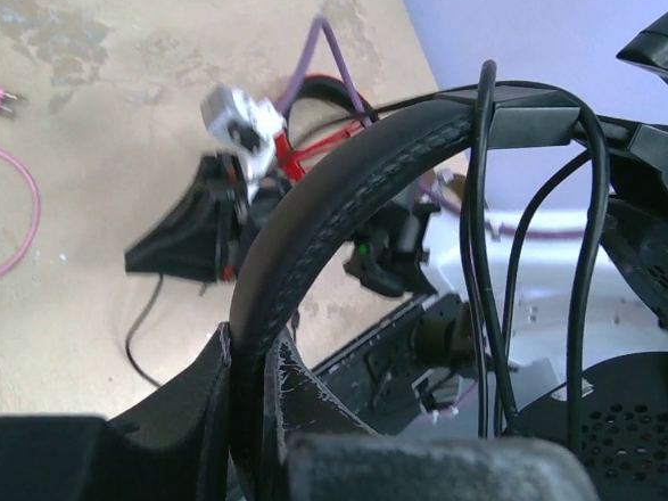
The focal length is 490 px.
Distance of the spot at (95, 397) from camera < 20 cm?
Nope.

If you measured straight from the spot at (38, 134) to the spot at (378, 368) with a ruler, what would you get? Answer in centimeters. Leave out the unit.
46.6

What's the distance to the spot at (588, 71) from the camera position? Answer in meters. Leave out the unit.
0.686

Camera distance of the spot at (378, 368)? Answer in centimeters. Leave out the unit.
63.1

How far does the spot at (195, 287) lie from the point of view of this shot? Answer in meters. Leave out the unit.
0.508

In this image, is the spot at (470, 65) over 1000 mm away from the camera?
Nope.

